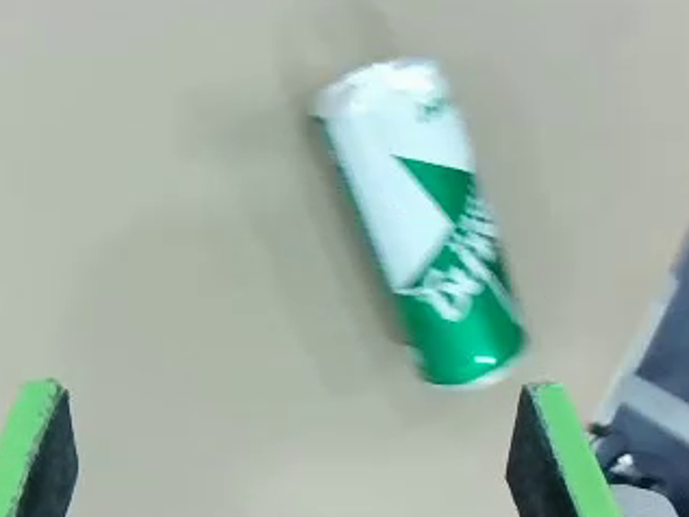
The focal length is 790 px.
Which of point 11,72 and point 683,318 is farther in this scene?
point 683,318

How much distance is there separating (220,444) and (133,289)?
8.1 centimetres

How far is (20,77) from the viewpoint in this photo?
0.28m

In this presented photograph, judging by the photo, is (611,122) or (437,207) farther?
(611,122)

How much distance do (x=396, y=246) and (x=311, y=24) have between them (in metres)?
0.10

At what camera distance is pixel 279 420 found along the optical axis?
0.34m

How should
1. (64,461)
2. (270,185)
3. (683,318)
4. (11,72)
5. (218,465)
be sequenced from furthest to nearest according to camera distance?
1. (683,318)
2. (218,465)
3. (270,185)
4. (11,72)
5. (64,461)

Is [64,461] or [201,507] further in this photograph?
[201,507]

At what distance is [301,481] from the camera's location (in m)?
0.36

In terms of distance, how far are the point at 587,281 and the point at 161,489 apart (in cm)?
23.1

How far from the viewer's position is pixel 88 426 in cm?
31.5

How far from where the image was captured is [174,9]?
290 millimetres

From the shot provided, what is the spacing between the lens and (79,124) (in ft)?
0.94

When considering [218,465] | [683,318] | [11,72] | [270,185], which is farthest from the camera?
[683,318]

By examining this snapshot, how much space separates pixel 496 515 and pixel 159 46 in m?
0.29

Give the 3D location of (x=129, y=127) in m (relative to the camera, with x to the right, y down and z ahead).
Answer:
(-0.084, -0.051, 0.294)

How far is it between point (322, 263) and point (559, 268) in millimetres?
125

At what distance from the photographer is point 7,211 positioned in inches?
11.21

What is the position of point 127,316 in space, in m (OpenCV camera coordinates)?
(-0.088, 0.024, 0.311)

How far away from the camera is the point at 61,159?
288 millimetres

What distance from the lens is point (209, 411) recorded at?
1.094 ft

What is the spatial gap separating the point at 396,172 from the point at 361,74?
1.61 inches

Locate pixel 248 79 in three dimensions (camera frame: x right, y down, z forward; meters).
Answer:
(-0.038, -0.072, 0.306)
